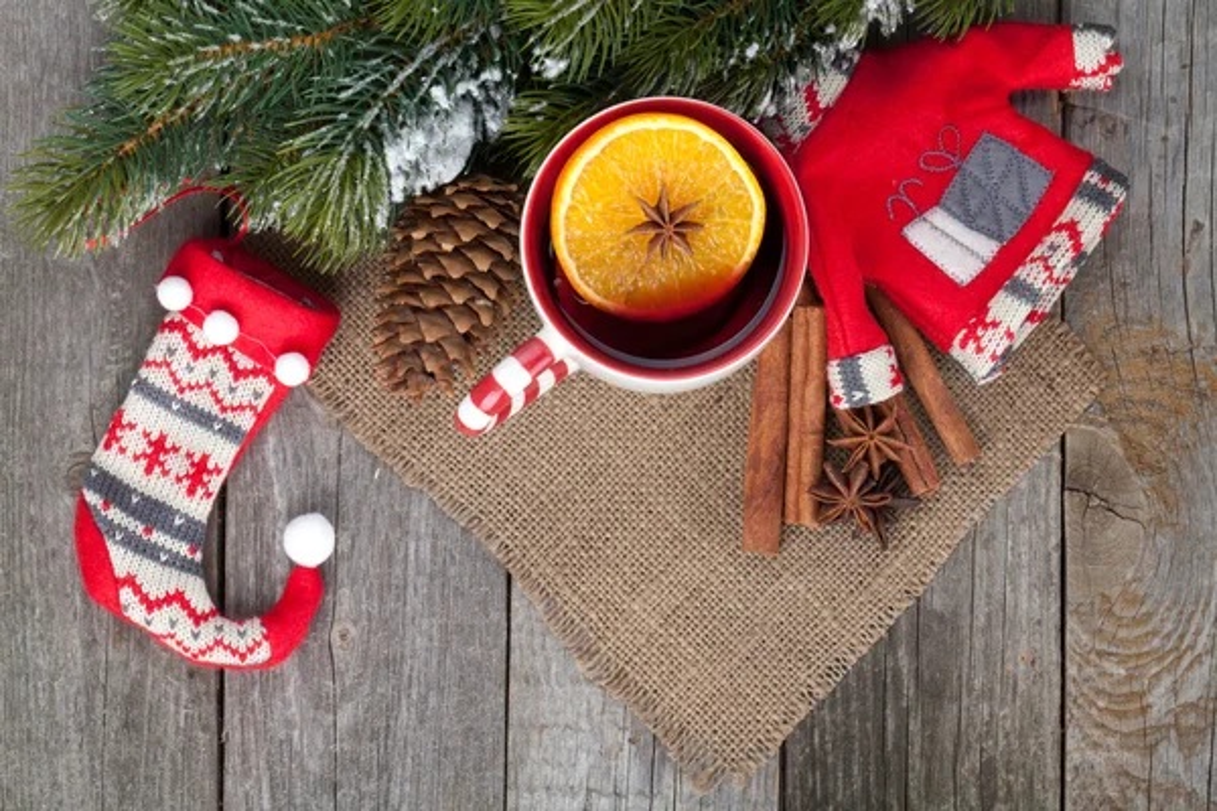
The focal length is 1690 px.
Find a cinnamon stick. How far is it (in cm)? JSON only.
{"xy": [767, 447], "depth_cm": 57.3}
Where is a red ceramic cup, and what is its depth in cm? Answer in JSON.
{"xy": [648, 341], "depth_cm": 49.2}
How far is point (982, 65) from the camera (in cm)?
55.7
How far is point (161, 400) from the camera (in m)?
0.572
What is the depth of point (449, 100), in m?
0.501
